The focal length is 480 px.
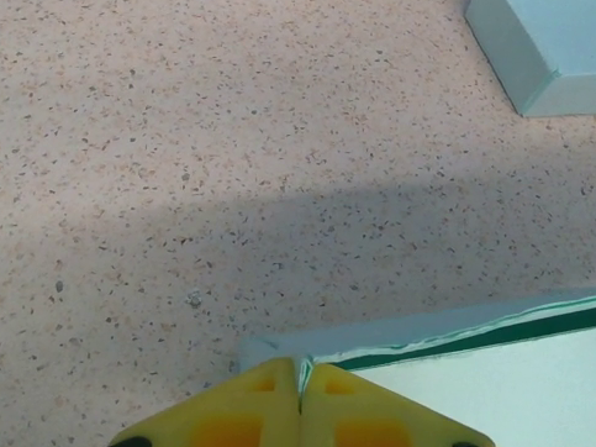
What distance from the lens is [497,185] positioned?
0.302m

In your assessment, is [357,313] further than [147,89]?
No

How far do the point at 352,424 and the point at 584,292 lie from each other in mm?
258

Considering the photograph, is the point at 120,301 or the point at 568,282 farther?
the point at 568,282

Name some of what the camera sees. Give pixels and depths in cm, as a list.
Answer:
- bench [86,104]: 27.8 cm

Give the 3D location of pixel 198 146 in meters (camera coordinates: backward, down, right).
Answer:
(-0.278, -0.045, -0.058)

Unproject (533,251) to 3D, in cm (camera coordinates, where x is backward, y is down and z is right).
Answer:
(-28.3, 1.6, 13.9)

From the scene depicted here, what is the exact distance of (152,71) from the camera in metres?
0.298

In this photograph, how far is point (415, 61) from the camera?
1.124 ft

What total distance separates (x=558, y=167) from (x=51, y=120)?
1.043 ft

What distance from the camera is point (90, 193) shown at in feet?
0.829

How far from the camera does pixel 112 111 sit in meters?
0.279

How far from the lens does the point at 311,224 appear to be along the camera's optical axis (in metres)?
0.266

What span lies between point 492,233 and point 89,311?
0.224 metres

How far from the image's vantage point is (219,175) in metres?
0.271

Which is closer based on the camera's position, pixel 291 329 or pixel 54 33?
pixel 291 329

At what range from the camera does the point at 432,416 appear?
0.231 ft

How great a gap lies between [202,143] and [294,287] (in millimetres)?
100
